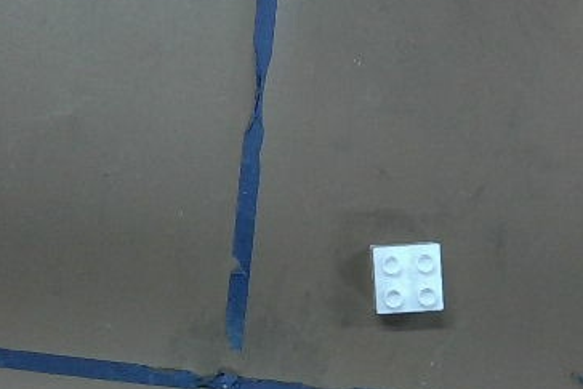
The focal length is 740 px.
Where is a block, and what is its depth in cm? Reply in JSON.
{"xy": [407, 271], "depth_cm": 35.0}
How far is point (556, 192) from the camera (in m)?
0.37
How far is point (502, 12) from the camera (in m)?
0.36
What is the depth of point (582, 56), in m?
0.36
